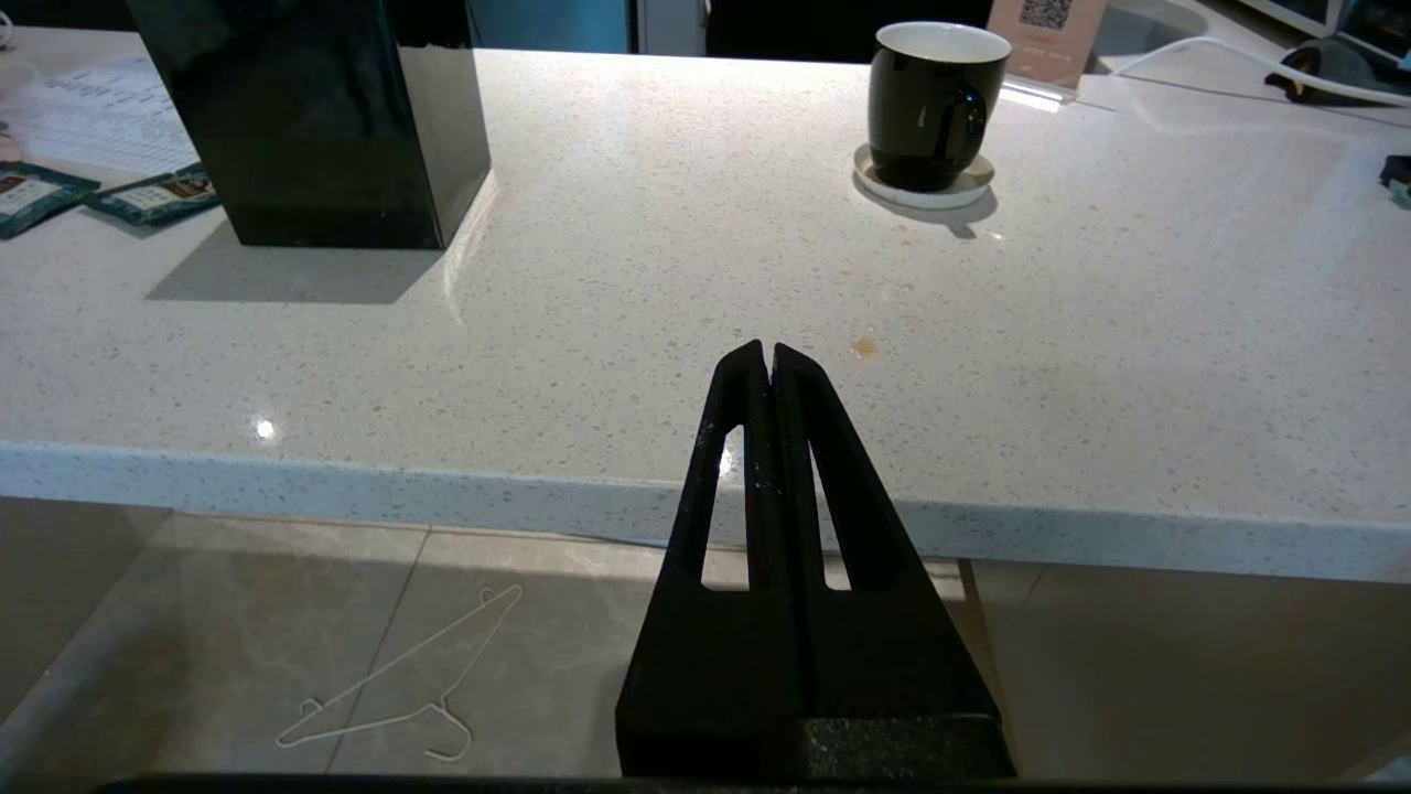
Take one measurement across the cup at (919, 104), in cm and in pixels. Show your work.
Actual size ≈ 8.6 cm
Opposite edges: (868, 96), (990, 116)
Apparent size = √((990 - 868)² + (116 - 96)²) = 124 px
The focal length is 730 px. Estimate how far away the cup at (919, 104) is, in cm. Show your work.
Distance = focal length · actual size / apparent size = 730 · 8.6 / 124 = 50.6 cm
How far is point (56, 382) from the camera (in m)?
0.365
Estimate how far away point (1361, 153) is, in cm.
61.5
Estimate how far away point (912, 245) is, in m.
0.487
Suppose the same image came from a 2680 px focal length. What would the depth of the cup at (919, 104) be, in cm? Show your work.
Distance = focal length · actual size / apparent size = 2680 · 8.6 / 124 = 185.9 cm
